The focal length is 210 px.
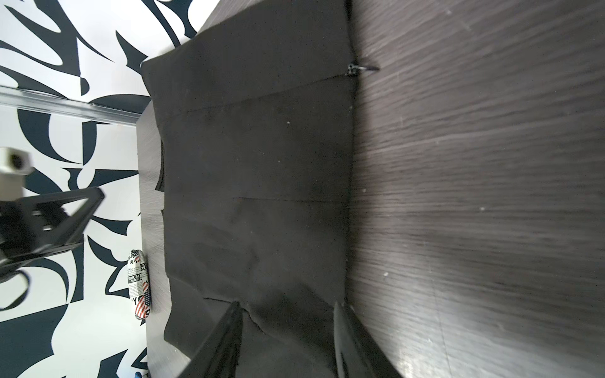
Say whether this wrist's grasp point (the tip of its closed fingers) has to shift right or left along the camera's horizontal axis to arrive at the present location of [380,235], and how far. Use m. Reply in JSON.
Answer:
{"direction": "right", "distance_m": 0.054}

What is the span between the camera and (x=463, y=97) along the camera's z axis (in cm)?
9.5

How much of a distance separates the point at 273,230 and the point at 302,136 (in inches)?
2.56

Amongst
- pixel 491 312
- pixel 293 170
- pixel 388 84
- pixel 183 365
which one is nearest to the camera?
pixel 491 312

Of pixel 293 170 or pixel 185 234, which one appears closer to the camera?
pixel 293 170

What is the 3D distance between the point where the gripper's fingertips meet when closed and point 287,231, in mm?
58

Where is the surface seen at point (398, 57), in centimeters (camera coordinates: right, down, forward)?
(5.9, -6.7, 11.4)

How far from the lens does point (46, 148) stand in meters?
0.533

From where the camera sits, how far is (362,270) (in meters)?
0.131

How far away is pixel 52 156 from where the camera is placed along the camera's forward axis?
54.0cm

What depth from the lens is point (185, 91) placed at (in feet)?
0.801

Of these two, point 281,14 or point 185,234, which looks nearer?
point 281,14

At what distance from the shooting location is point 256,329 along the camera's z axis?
16.6 centimetres

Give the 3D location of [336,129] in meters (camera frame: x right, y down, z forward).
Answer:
(0.029, -0.036, 0.132)

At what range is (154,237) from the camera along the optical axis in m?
0.494

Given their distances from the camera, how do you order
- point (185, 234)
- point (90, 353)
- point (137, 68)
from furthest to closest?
point (90, 353)
point (137, 68)
point (185, 234)

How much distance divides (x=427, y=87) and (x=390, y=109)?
0.061ft

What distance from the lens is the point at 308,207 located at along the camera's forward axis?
5.52 inches

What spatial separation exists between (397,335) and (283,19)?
0.206m

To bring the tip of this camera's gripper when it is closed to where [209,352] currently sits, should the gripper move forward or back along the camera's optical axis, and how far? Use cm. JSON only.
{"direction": "back", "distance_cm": 2.9}

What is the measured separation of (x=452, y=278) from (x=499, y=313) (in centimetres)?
1.8

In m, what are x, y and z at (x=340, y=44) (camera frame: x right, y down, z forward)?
(0.032, -0.084, 0.129)

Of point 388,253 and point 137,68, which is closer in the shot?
point 388,253

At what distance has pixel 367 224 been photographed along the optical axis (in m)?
0.128

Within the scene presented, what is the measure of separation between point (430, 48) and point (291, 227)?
4.69 inches

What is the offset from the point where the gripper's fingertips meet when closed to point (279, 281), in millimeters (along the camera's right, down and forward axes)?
(-6, 10, 58)

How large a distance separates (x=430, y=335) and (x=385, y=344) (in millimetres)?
27
